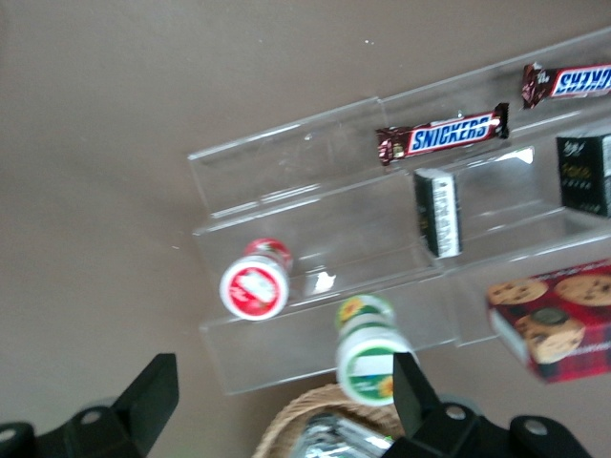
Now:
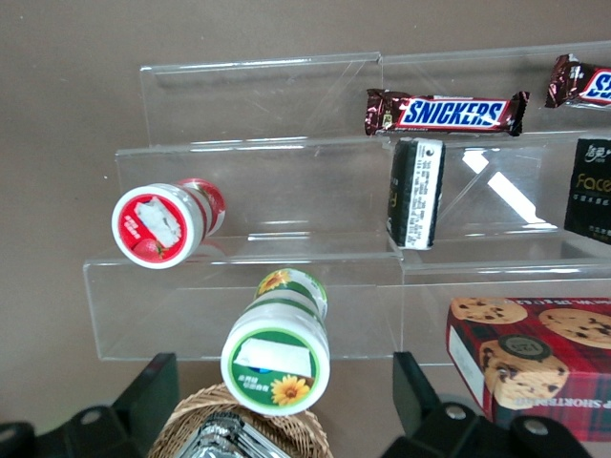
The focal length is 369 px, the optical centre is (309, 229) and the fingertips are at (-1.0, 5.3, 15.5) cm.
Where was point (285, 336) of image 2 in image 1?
[378, 350]
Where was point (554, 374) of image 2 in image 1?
[573, 332]
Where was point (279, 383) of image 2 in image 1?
[381, 382]
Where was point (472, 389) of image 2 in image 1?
[515, 355]
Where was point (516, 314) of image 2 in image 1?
[537, 291]
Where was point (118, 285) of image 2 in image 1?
[231, 337]
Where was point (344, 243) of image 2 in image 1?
[390, 261]
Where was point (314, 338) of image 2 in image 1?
[399, 346]
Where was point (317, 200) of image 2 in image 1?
[360, 232]
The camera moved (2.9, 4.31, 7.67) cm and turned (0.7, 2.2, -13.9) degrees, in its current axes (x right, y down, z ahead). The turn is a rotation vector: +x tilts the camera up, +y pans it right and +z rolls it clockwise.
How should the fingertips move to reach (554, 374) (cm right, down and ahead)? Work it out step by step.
In image 1: (573, 332)
Lens distortion: small
With the camera's turn undone = (573, 332) rotated by (-0.7, -2.2, 13.9) degrees = (521, 392)
Shift in x = 521 − 554 = -33 px
Pixels from centre = 521 − 309 = 212 px
Depth = (focal length × move right − pixels from centre × move ahead) ÷ shift = (369 × 2.9 − 212 × 7.67) ÷ (-33) = (1070.1 − 1626.04) ÷ (-33) = -555.94 ÷ (-33) = 16.8 cm
Right of the camera ≈ 11.3 cm
Down from the camera ≈ 6.7 cm
From the fingertips = (right, down, depth) − fingertips = (11.3, 6.7, 16.8) − (-1.0, 5.3, 15.5) = (12.3, 1.4, 1.3) cm
Between the fingers? no
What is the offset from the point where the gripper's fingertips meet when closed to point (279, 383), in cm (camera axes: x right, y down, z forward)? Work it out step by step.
In image 1: (381, 382)
Lens distortion: small
With the camera's turn undone = (381, 382) rotated by (-0.7, -2.2, 13.9) degrees = (328, 398)
Shift in x = 328 − 279 = 49 px
Pixels from centre = 328 − 309 = 19 px
Depth = (focal length × move right − pixels from centre × move ahead) ÷ shift = (369 × 2.9 − 19 × 7.67) ÷ 49 = (1070.1 − 145.73) ÷ 49 = 924.37 ÷ 49 = 18.9 cm
Right of the camera = (x − centre x) × depth ÷ focal length = (279 − 309) × 18.9 ÷ 369 = -1.5 cm
Down from the camera = (y − centre y) × depth ÷ focal length = (383 − 229) × 18.9 ÷ 369 = 7.9 cm
From the fingertips = (right, down, depth) − fingertips = (-1.5, 7.9, 18.9) − (-1.0, 5.3, 15.5) = (-0.5, 2.6, 3.4) cm
Between the fingers? no
